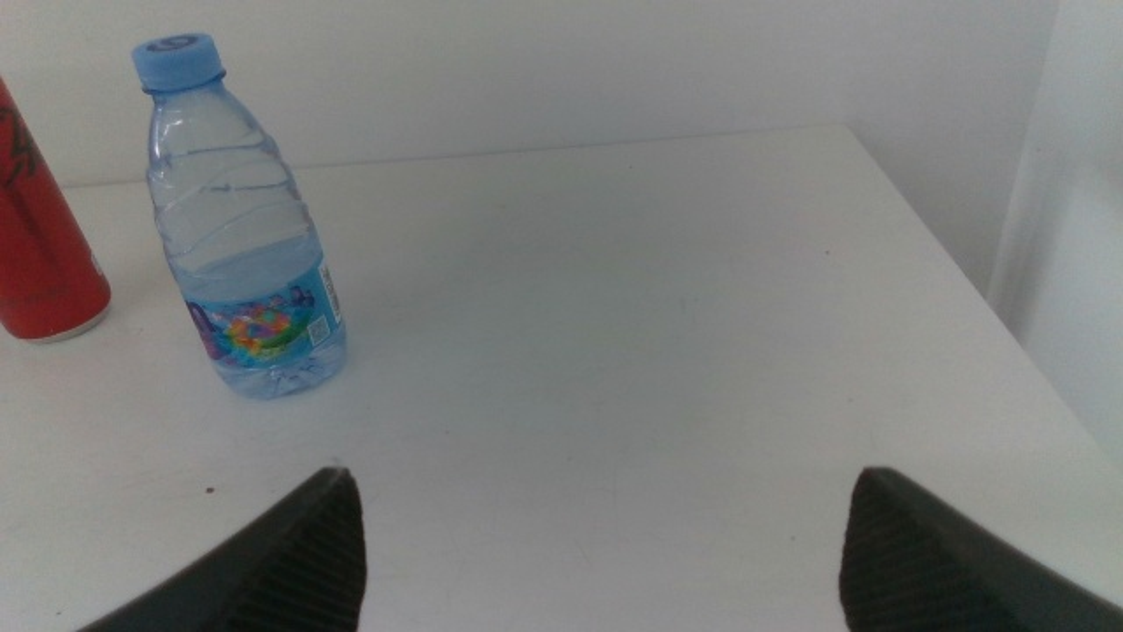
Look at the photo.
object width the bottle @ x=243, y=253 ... 5.9 cm
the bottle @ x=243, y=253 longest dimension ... 16.2 cm
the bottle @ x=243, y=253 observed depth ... 34.1 cm
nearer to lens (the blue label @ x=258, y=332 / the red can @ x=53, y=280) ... the blue label
